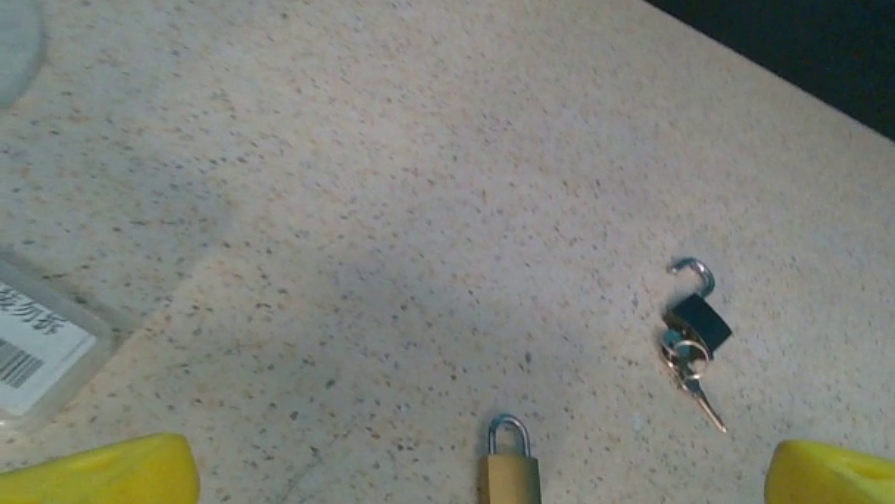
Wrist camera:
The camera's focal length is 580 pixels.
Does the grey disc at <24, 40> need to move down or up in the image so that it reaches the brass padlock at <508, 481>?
down
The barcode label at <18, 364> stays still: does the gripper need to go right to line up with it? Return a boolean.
false
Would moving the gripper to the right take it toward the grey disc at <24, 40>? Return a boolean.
false
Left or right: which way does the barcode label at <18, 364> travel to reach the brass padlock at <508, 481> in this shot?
right
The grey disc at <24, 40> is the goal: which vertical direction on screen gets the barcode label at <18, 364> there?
up
